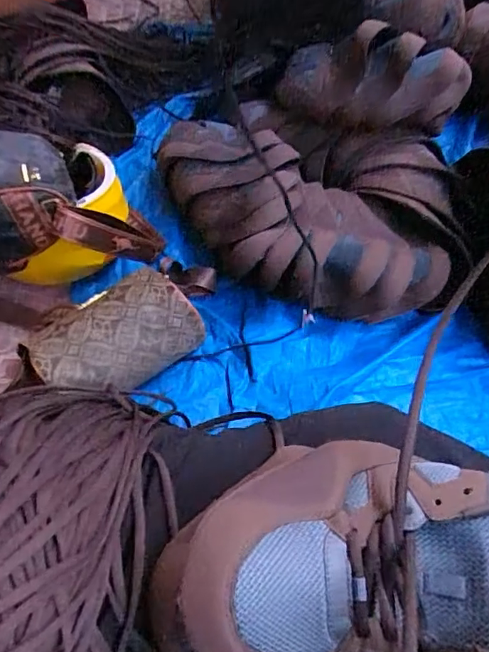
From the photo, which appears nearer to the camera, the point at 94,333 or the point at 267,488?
the point at 267,488

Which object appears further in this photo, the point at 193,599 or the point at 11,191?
the point at 11,191

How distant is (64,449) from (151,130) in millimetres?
750

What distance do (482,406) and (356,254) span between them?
27.4 centimetres

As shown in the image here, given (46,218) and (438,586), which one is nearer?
(438,586)

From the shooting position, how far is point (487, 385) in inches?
28.22

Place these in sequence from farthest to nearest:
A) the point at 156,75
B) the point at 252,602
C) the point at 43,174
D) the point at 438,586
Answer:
the point at 156,75, the point at 43,174, the point at 438,586, the point at 252,602

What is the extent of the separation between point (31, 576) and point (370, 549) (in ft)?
0.57

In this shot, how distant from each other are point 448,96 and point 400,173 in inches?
6.12

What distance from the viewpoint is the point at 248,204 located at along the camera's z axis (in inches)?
29.25

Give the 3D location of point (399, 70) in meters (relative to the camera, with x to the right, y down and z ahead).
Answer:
(0.234, -0.386, 0.775)

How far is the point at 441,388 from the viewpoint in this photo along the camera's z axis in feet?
2.35

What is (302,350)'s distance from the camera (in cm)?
75.7

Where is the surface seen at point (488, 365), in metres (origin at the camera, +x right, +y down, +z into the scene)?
(0.343, 0.055, 0.720)

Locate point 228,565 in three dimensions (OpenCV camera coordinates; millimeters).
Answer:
(-8, 125, 266)

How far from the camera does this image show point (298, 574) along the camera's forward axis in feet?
0.82

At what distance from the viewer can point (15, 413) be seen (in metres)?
0.35

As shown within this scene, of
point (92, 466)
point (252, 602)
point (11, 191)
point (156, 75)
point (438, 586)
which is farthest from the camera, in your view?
point (156, 75)

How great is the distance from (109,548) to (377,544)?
0.518 feet

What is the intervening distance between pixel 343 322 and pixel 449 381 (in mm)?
168

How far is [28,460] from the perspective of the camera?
320 mm

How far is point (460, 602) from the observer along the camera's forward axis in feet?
0.86

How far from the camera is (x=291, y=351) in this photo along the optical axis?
753 millimetres
